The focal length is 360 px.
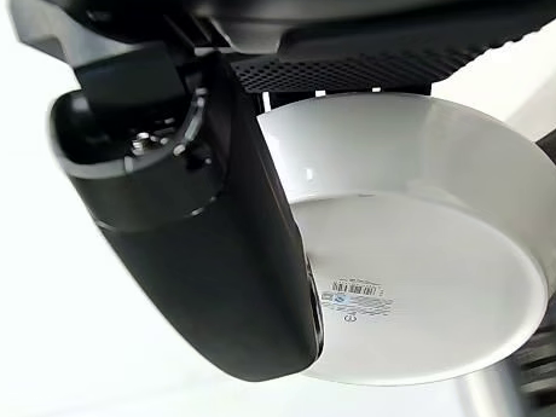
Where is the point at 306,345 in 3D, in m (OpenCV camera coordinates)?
(0.006, 0.030, 0.080)

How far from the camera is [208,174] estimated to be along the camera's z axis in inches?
2.00

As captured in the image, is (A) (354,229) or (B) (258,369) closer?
(B) (258,369)

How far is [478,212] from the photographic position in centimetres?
9.4

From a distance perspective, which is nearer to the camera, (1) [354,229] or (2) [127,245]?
(2) [127,245]

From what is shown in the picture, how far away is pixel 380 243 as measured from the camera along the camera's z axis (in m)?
0.112

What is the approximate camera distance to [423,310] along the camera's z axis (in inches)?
5.32

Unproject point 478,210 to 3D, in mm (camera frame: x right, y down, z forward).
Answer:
(55, 1, 94)

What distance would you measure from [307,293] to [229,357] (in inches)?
0.83

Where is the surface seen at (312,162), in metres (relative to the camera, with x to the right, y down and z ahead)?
(0.010, -0.013, 0.100)

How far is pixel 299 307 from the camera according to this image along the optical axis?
74 millimetres

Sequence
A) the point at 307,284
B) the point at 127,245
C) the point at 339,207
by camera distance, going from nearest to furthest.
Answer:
the point at 127,245, the point at 307,284, the point at 339,207

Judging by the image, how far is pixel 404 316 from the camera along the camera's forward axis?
142 millimetres

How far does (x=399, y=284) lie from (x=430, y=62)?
0.275 ft

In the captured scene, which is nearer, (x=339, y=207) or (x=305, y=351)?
(x=305, y=351)

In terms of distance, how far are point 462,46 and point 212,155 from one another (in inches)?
1.69

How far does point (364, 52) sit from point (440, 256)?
3.02 inches

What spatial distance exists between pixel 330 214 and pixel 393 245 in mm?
23

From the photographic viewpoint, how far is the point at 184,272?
6.0 cm

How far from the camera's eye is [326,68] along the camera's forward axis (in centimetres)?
7.1

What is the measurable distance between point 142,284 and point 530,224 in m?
0.108

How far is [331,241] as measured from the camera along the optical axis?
117mm

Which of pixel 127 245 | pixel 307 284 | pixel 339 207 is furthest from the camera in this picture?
pixel 339 207
